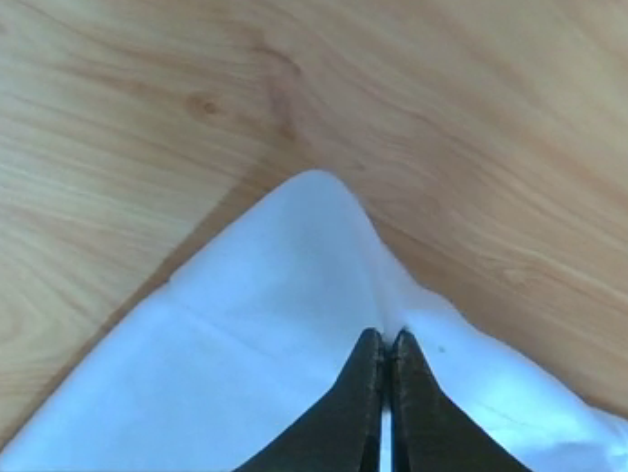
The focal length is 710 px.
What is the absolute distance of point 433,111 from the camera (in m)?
0.204

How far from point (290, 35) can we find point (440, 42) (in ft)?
0.142

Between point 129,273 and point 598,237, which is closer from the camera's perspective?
point 129,273

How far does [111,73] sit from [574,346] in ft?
0.598

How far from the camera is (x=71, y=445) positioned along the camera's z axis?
0.204 meters

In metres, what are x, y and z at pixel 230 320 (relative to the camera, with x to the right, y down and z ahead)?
(-0.024, 0.025, 0.207)

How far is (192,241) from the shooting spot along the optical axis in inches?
7.76

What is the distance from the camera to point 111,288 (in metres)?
0.195

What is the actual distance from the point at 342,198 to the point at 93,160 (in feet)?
0.219

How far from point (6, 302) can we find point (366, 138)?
0.342ft

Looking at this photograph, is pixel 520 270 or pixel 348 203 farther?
pixel 520 270

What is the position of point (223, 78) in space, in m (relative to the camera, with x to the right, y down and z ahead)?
(-0.023, -0.040, 0.184)

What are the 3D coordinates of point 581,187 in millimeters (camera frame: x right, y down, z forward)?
(89, -16, 228)

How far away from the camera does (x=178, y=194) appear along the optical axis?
0.192 metres

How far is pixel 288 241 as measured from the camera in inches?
7.99

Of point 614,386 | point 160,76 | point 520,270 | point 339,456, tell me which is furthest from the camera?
point 614,386

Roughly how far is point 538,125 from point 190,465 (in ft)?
0.495

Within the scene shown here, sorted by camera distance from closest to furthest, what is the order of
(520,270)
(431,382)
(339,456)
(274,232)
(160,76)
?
(339,456) → (431,382) → (160,76) → (274,232) → (520,270)

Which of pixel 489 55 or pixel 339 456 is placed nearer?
pixel 339 456

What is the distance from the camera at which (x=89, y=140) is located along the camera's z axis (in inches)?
7.12

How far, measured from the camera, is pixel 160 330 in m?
0.201

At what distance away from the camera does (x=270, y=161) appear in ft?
0.642
